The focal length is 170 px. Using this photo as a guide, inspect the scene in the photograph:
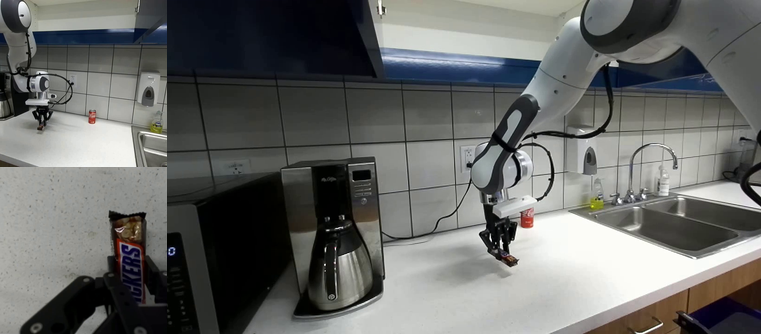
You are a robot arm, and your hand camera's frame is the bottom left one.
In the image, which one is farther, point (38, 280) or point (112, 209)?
point (38, 280)

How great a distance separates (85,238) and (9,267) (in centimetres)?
11.1

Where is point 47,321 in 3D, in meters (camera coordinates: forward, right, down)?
(0.087, -0.018, 0.035)

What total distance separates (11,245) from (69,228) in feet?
0.26

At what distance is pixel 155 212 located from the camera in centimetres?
19.5

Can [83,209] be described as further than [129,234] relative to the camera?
Yes

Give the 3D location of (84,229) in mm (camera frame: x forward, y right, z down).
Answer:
(211, 2, -25)

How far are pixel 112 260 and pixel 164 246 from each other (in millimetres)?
88

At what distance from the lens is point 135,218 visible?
0.514ft

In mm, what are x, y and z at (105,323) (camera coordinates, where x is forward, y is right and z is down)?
(85, 11, 37)

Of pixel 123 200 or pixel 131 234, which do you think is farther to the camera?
pixel 123 200

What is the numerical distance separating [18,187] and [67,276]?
4.89 inches

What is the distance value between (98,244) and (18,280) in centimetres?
12.0

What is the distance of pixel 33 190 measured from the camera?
8.18 inches

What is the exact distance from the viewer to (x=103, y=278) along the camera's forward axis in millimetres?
126

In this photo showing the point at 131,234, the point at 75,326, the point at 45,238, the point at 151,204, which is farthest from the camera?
the point at 45,238

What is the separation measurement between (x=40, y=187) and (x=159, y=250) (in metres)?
0.16

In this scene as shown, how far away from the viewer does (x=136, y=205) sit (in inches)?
7.70

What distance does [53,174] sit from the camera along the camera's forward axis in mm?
200

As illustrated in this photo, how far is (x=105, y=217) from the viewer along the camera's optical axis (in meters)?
0.20

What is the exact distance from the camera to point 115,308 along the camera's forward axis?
0.289ft

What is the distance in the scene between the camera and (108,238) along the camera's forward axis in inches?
8.25

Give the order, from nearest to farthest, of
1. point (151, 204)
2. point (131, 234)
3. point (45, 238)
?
point (131, 234) < point (151, 204) < point (45, 238)
